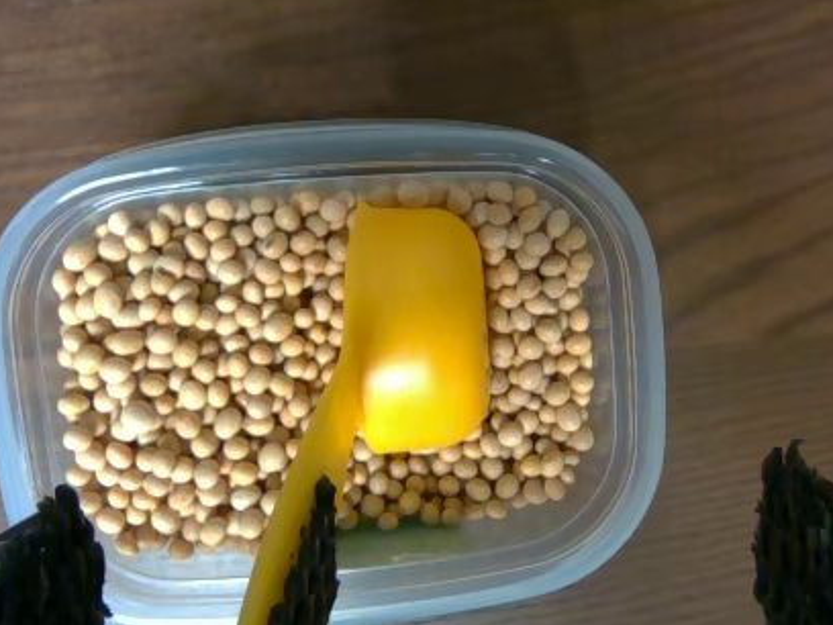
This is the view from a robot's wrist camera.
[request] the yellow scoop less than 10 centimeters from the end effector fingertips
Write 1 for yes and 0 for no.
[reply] 1
